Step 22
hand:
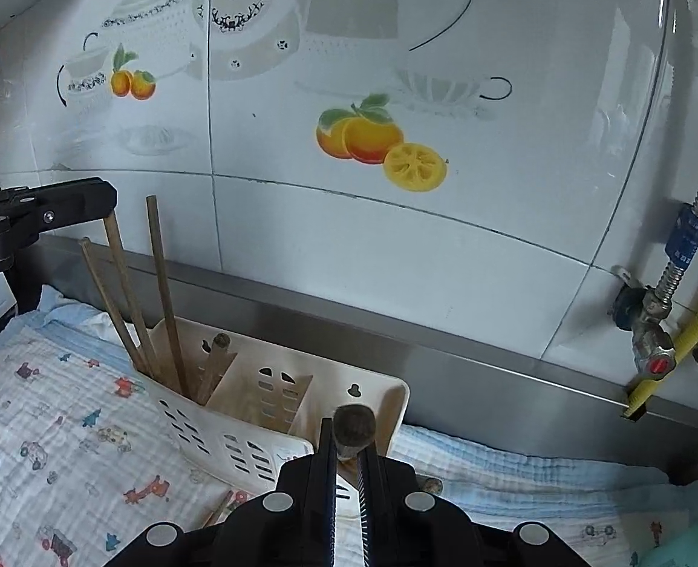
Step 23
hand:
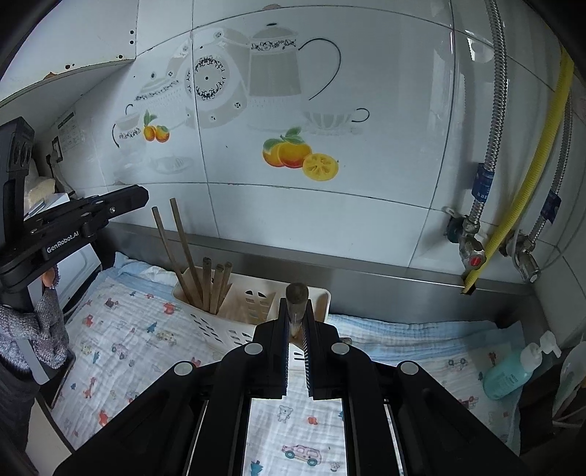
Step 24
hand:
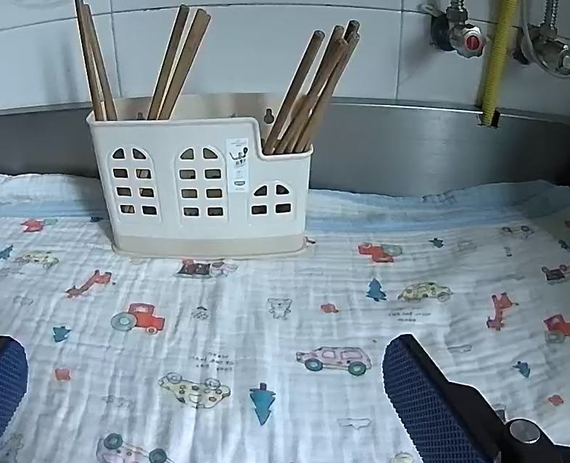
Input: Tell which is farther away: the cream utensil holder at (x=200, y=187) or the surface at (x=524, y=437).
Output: The cream utensil holder at (x=200, y=187)
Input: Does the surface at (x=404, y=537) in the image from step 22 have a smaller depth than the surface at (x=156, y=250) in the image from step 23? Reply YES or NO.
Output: YES
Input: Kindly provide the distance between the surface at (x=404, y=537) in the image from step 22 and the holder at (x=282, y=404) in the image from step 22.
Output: 234 mm
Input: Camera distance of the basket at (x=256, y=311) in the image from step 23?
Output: 317 mm
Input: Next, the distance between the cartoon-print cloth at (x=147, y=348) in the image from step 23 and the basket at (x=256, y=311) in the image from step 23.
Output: 236 mm
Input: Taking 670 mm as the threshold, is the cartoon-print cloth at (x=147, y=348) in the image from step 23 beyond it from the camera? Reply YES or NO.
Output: NO
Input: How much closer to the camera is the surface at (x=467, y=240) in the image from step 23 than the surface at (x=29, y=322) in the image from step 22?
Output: 203 mm
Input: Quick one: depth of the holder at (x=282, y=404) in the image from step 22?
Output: 286 mm
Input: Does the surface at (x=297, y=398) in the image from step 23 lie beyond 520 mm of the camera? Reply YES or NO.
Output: NO
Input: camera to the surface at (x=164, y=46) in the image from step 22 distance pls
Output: 248 mm
